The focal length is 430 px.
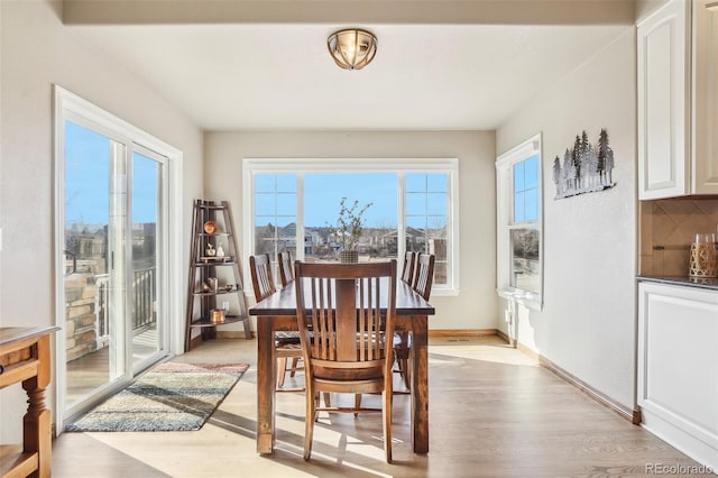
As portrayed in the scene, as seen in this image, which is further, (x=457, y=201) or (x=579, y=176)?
(x=457, y=201)

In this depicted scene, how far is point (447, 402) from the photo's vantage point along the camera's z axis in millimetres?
3018

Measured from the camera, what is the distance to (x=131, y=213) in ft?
11.3

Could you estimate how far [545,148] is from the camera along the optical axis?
3.83 m

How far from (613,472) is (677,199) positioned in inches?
62.9

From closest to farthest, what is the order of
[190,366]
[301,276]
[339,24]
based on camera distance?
[301,276] < [339,24] < [190,366]

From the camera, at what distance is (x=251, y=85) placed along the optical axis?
355 cm

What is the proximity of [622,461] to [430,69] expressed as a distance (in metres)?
2.75

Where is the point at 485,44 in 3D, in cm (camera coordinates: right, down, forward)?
(83, -129, 283)

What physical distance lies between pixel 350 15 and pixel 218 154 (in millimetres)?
2992

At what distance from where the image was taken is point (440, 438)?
2.47 m

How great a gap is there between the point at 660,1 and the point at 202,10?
103 inches

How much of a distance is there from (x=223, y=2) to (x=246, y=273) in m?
3.13

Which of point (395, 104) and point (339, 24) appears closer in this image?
point (339, 24)

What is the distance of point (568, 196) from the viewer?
3434mm

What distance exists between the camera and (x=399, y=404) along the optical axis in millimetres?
2988

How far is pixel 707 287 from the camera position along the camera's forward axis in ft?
6.78

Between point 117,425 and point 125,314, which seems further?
point 125,314

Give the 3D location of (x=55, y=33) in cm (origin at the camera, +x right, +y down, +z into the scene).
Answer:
(-175, -118, 246)

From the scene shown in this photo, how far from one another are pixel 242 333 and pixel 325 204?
1815 millimetres

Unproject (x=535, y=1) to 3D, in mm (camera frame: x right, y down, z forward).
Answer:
(1064, -1429, 2580)

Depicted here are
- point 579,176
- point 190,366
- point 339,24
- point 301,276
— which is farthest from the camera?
point 190,366

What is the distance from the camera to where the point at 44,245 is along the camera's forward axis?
2379mm
